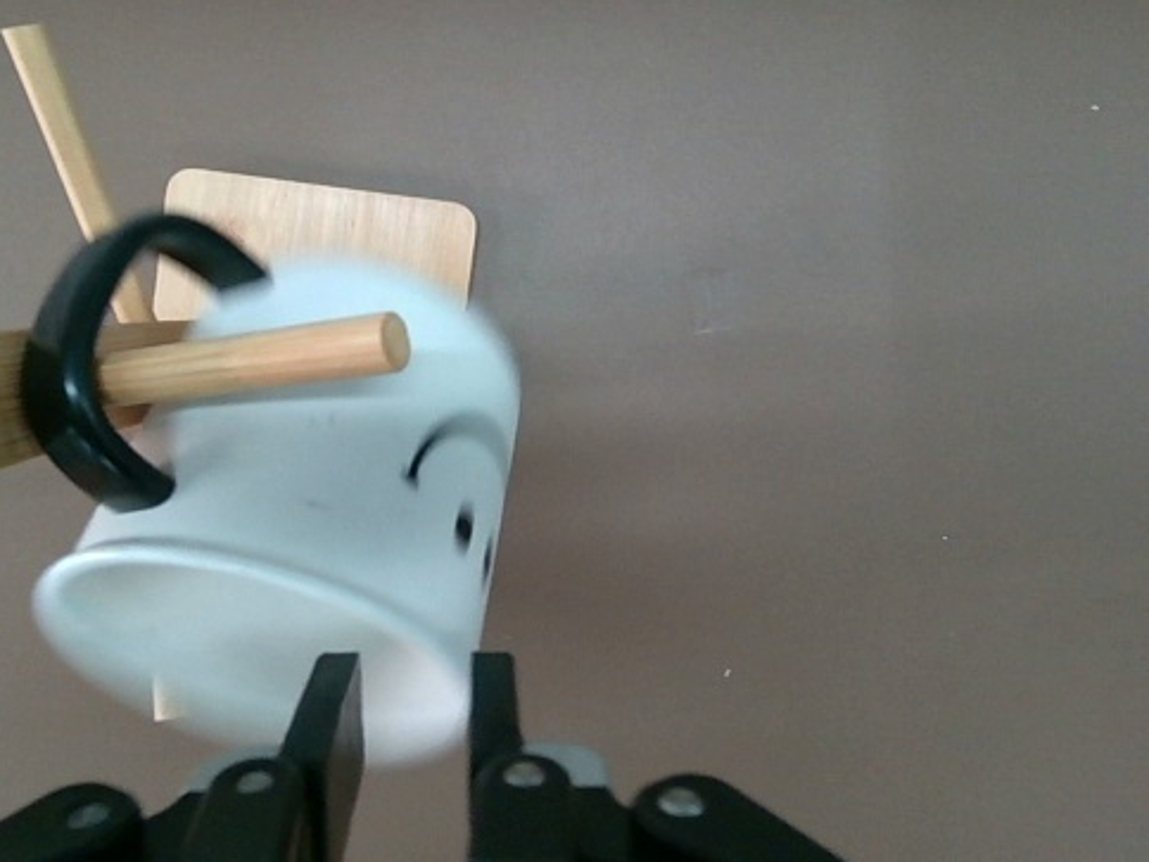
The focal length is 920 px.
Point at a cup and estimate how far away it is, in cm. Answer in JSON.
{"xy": [314, 521], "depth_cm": 18.0}
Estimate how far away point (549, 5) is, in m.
0.467
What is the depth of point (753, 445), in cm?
47.3
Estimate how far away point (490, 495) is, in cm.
22.0
